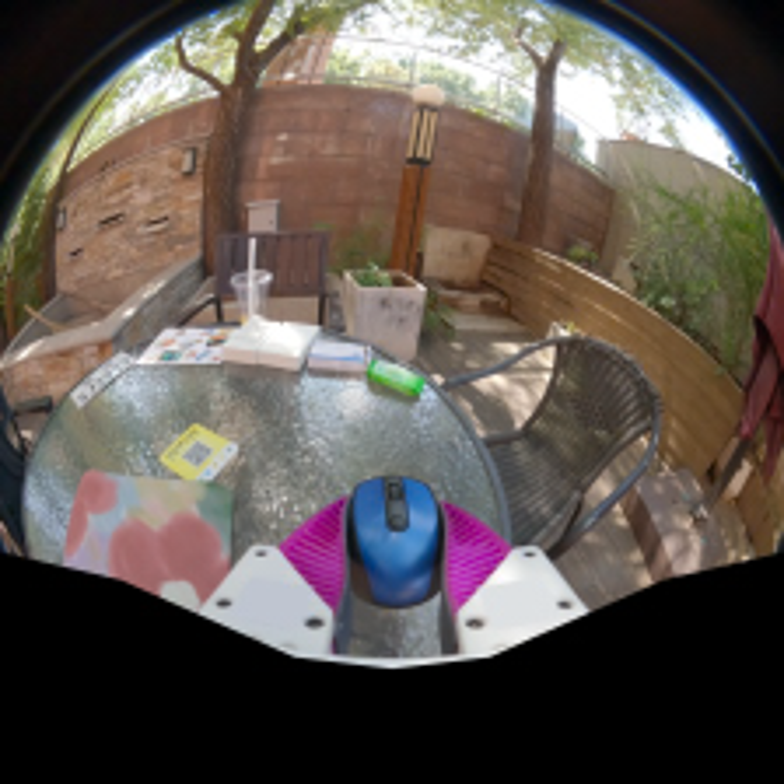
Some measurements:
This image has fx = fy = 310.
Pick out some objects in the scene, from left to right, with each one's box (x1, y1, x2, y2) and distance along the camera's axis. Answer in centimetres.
yellow QR code card: [161, 424, 238, 480], 32.1 cm
brown slatted chair: [178, 231, 329, 326], 111.1 cm
clear plastic cup: [231, 270, 273, 326], 54.5 cm
white square planter: [343, 270, 427, 360], 176.9 cm
green plastic case: [368, 360, 424, 396], 48.8 cm
wooden lamp post: [388, 84, 444, 276], 158.4 cm
black wicker chair: [441, 336, 662, 560], 76.0 cm

